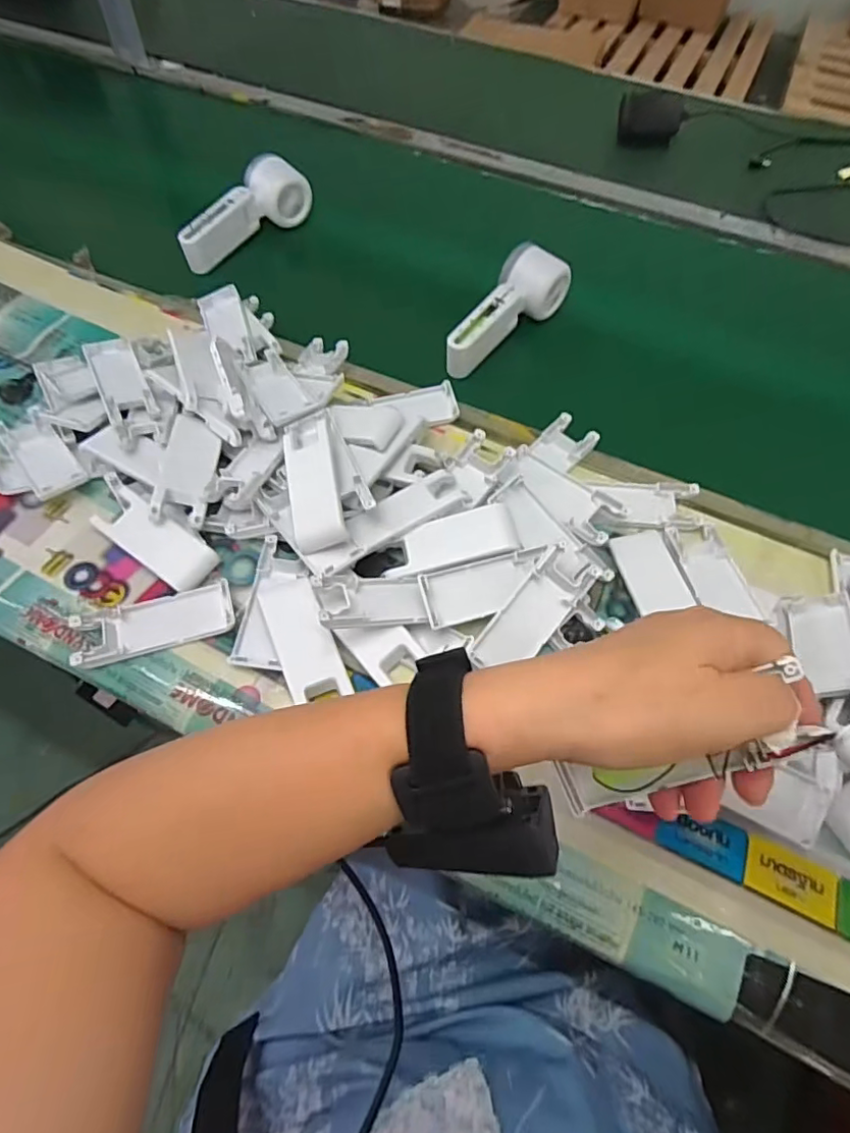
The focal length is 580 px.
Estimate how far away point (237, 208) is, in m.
0.618
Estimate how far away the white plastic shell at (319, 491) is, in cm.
43.2
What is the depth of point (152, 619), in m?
0.403
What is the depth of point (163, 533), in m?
0.433
